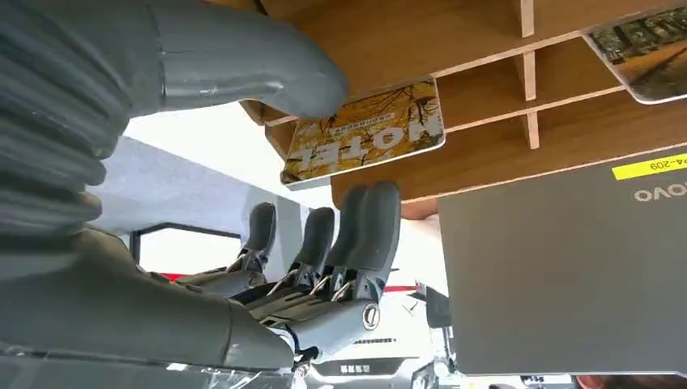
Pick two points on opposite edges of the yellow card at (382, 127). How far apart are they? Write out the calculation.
Actual size ≈ 5.6 cm
Endpoints: (285, 154), (440, 112)
Size in pixels = √((440 − 285)² + (154 − 112)²) = 161 px
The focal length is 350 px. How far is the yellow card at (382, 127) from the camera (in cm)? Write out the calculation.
Depth = focal length × actual size ÷ size in pixels = 350 × 5.6 ÷ 161 = 12.2 cm
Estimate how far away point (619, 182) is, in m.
0.277
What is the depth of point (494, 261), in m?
0.292
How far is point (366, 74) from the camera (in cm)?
13.1
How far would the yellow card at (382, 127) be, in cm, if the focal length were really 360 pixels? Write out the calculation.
Depth = focal length × actual size ÷ size in pixels = 360 × 5.6 ÷ 161 = 12.5 cm
